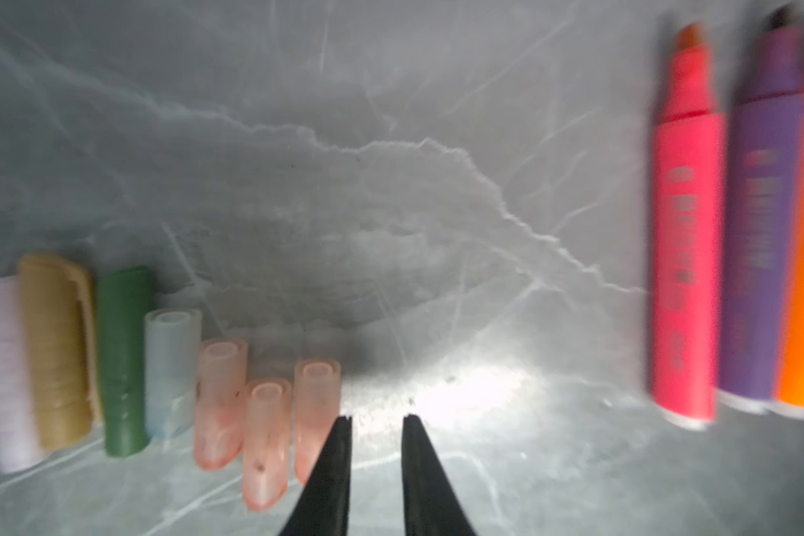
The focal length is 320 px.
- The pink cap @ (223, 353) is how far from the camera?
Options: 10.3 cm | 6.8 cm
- 10.3 cm
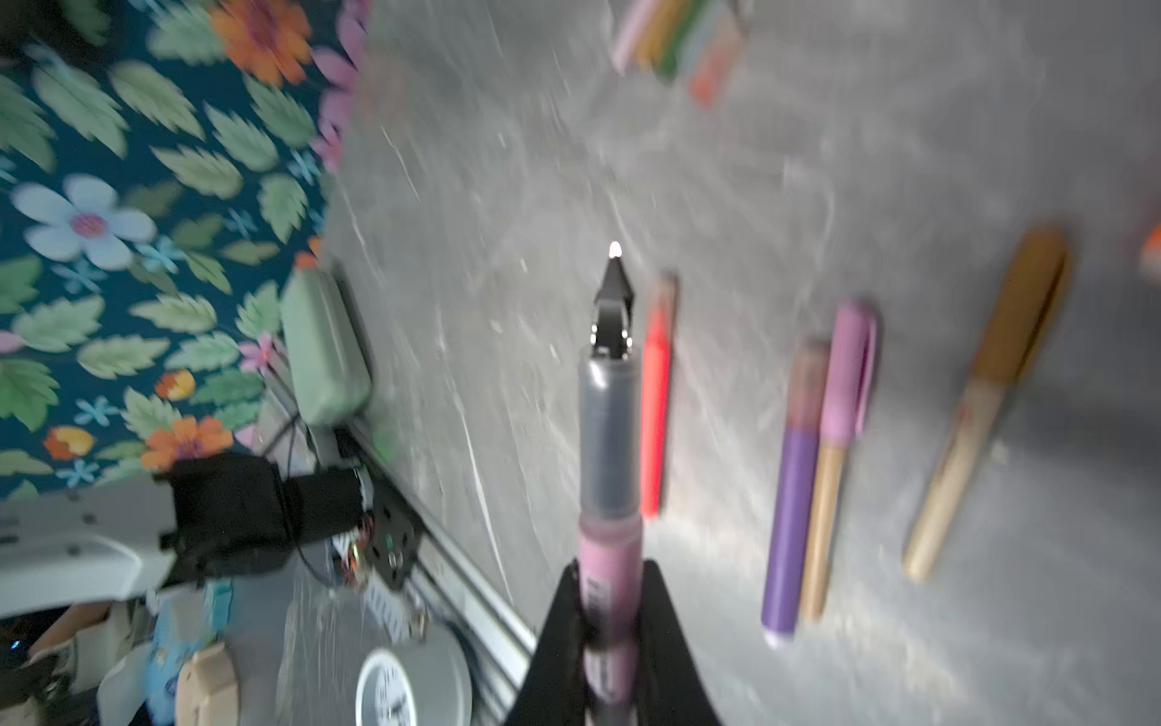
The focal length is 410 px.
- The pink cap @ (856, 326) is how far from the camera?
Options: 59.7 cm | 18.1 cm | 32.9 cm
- 18.1 cm
